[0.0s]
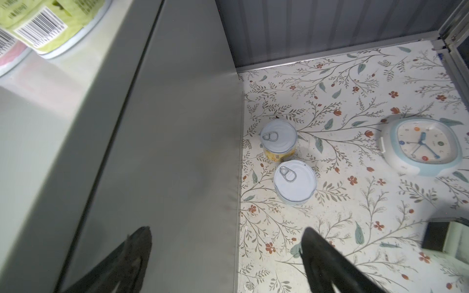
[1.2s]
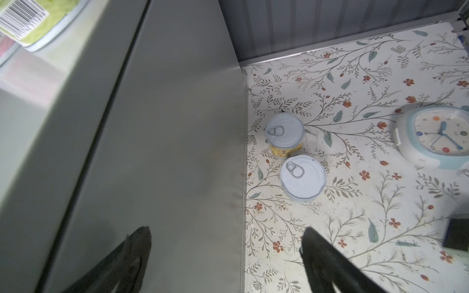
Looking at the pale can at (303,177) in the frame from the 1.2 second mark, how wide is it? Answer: approximately 0.076 metres
